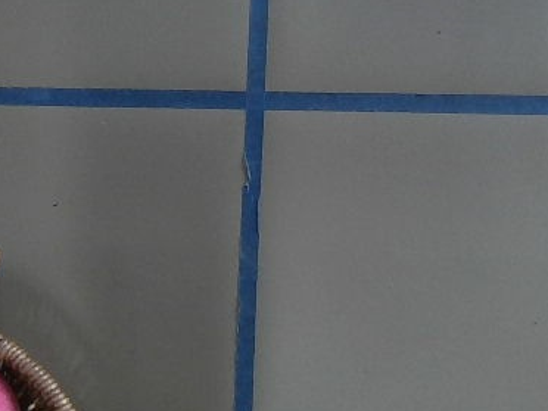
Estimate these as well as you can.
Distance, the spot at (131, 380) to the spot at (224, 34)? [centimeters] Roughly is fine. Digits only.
20
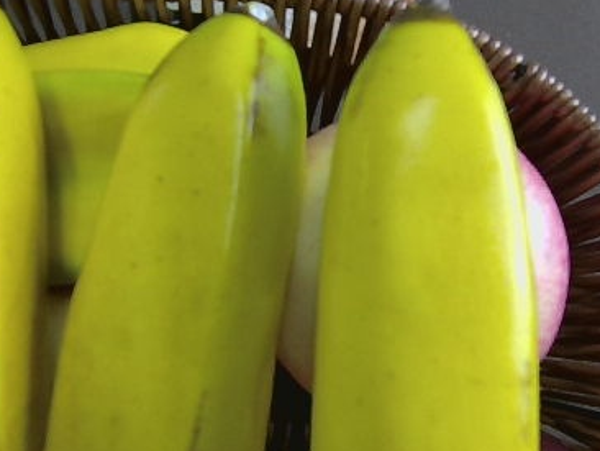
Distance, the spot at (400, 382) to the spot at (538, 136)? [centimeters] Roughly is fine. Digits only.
11
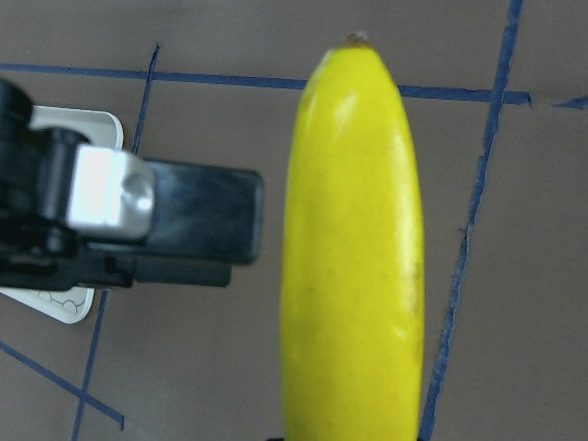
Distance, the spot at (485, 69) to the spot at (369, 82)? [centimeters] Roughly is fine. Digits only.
31
